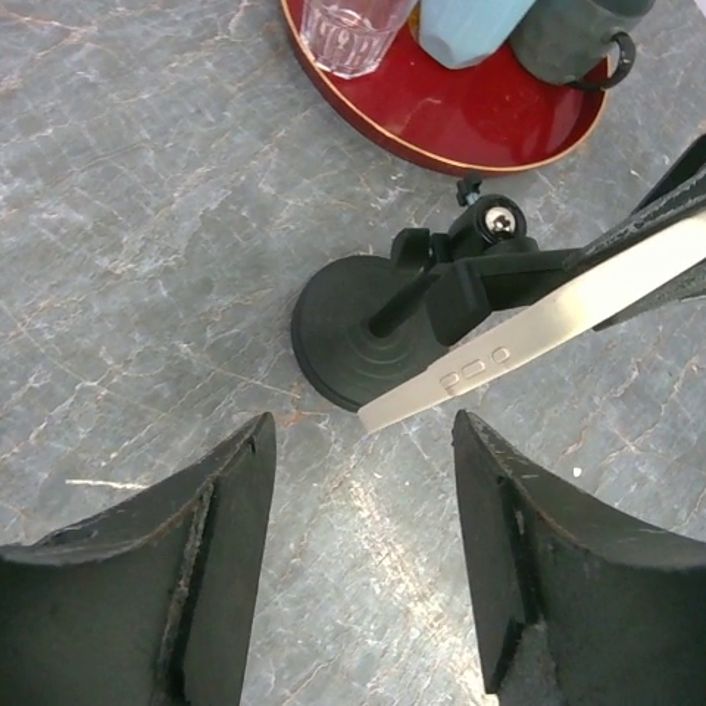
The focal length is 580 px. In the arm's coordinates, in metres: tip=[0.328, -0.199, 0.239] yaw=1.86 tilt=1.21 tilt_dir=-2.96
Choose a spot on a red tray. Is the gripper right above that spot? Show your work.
Red tray: at (487, 118)
Where the gripper would land: (264, 493)
Offset right in the picture ≈ 0.169 m
Offset up in the picture ≈ 0.311 m
Picture right, in the arm's axes = (cos(yaw), sin(yaw)) = (cos(1.86), sin(1.86)) = (-0.285, 0.958)
Picture up, in the arm's axes = (-sin(yaw), cos(yaw)) = (-0.958, -0.285)
Move = offset right × picture right + offset up × picture up = 0.169 × (-0.285, 0.958) + 0.311 × (-0.958, -0.285) = (-0.346, 0.073) m
Target = tip + move = (0.328, -0.199) + (-0.346, 0.073) = (-0.018, -0.126) m
Distance to move = √((-0.346)² + 0.073²) = 0.354 m
Lined up (within 0.02 m)? 0.354 ≥ 0.02, so no
